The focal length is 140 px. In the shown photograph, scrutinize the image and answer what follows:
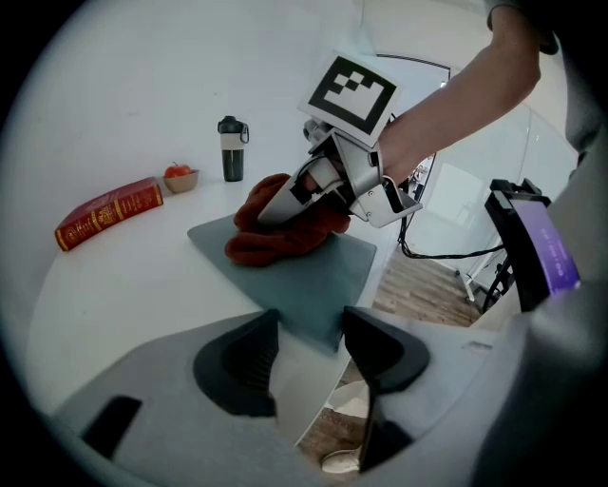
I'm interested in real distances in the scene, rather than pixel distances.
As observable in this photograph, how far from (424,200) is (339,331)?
8.808 ft

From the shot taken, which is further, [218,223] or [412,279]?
[412,279]

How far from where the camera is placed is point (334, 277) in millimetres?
144

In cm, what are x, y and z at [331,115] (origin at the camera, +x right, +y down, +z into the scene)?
(1.8, -9.0, 8.1)

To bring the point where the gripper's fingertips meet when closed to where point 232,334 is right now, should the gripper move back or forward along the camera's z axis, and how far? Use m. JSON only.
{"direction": "back", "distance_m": 0.054}

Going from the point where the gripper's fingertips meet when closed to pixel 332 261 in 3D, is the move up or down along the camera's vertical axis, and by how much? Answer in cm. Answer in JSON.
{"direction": "up", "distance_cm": 3.1}

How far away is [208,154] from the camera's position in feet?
1.39

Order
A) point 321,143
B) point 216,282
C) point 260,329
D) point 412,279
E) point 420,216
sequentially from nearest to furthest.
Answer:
point 260,329, point 321,143, point 216,282, point 412,279, point 420,216

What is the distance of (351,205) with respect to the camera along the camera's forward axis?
0.14m

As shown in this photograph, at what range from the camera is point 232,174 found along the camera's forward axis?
0.43 metres

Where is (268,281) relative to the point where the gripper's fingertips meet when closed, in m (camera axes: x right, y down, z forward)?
(-0.044, -0.016, 0.021)

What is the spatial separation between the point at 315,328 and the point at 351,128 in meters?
0.15

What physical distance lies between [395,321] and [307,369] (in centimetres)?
6.4

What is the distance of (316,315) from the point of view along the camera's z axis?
10.9 cm

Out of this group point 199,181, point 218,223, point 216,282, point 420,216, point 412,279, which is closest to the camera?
point 216,282

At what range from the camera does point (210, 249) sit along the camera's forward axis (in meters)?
0.15

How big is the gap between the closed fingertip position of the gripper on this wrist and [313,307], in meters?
0.005

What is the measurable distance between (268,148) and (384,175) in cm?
68.4

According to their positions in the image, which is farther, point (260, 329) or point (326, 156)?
point (326, 156)

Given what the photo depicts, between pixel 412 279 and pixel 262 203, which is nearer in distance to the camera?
pixel 262 203

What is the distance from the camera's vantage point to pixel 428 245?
6.493 ft

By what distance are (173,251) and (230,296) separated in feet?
0.39

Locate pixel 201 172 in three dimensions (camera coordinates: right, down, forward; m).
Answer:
(-0.389, -0.260, 0.435)

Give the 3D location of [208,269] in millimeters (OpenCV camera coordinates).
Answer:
(-105, 30, 135)

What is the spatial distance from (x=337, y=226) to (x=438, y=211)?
2.67m

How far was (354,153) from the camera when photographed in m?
0.09

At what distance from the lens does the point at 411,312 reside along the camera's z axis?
3.606 ft
